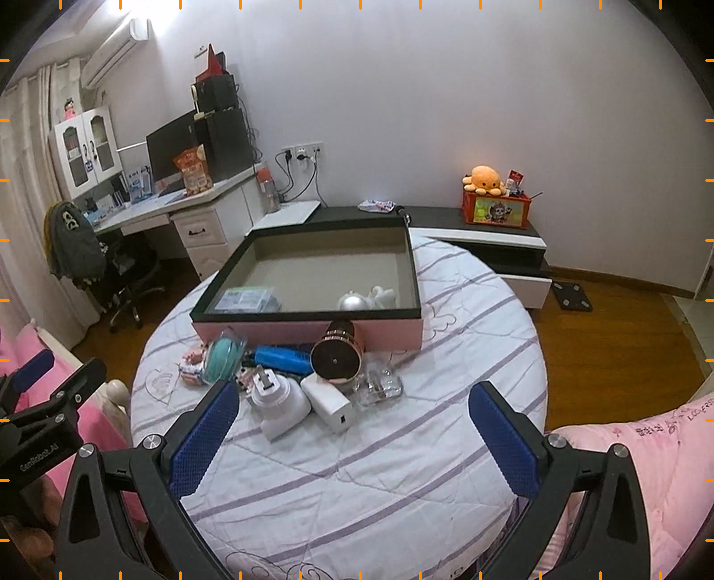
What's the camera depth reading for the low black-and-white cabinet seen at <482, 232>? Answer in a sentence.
The depth is 111.5 cm.
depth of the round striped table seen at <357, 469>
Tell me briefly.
Approximately 20.3 cm.
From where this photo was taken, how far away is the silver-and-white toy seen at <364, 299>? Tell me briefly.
Estimated at 30.9 cm.
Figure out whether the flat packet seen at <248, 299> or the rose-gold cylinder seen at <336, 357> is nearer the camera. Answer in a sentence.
The rose-gold cylinder is closer to the camera.
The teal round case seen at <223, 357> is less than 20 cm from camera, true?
nope
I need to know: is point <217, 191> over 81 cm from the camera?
yep
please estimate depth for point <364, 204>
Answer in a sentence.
It's 142.4 cm away.
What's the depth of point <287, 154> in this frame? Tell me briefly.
Maybe 134.1 cm.
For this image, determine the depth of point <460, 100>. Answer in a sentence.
I'd say 98.0 cm.
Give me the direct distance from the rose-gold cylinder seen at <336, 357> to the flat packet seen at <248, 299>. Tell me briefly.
17.4 cm
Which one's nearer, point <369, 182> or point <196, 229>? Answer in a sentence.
It looks like point <196, 229> is nearer.
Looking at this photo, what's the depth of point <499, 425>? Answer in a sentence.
It's 7.8 cm away.
